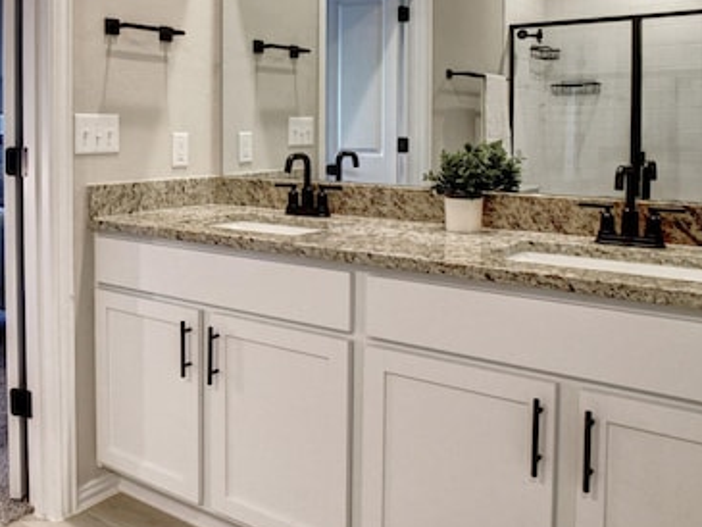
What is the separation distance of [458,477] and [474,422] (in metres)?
0.13

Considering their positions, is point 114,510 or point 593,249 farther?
point 114,510

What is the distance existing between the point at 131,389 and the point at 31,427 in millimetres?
327

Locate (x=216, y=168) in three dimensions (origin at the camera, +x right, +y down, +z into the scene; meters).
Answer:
(-0.45, -0.32, 2.67)

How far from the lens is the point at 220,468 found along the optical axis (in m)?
2.08

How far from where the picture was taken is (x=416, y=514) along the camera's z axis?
1.77 meters

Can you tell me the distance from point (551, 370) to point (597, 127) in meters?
0.78

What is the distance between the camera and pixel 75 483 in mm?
2293

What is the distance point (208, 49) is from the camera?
8.52ft

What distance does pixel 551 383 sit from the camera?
1.56 meters

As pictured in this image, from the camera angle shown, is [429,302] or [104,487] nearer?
[429,302]

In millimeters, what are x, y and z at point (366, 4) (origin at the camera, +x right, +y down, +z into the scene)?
(46, -785, 2428)

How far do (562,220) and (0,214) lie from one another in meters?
2.99

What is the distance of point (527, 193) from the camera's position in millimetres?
2166

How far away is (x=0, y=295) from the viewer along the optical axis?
392 centimetres

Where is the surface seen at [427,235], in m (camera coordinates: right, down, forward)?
(0.19, -0.07, 2.07)

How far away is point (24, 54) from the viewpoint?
2100 mm

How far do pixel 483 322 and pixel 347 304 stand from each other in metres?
0.32

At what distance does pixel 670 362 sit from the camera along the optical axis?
1.44m

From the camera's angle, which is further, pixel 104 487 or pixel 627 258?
pixel 104 487

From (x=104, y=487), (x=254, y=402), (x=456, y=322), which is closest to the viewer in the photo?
(x=456, y=322)

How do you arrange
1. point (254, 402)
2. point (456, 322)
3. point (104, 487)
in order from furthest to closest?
point (104, 487)
point (254, 402)
point (456, 322)

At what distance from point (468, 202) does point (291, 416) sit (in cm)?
71
